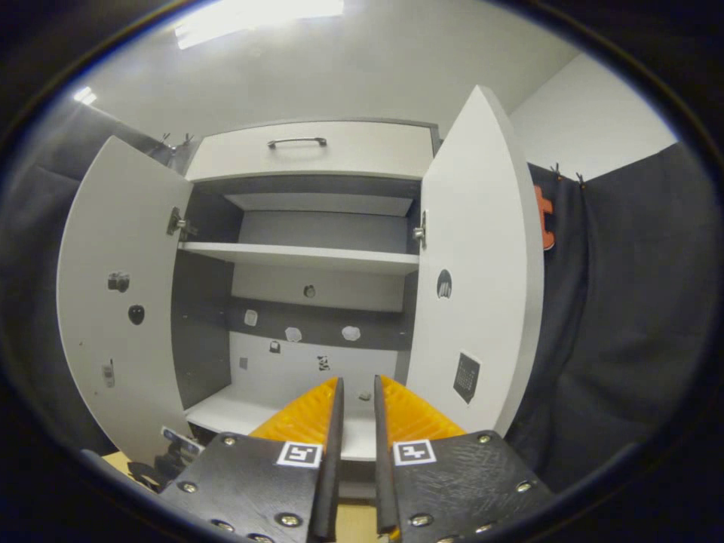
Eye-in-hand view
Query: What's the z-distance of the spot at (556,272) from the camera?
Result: About 62.7 centimetres
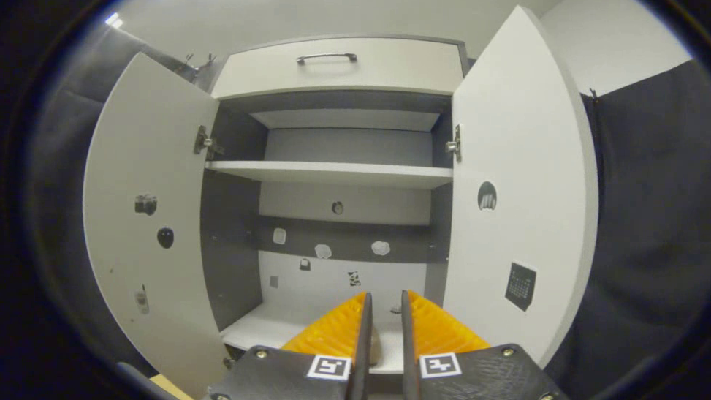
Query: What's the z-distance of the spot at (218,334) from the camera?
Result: About 38.8 centimetres
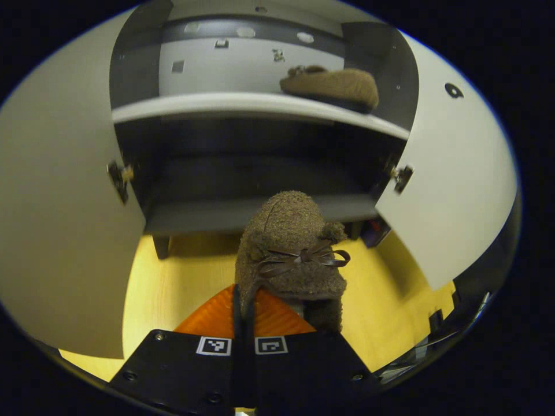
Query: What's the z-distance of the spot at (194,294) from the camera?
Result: About 30.4 centimetres
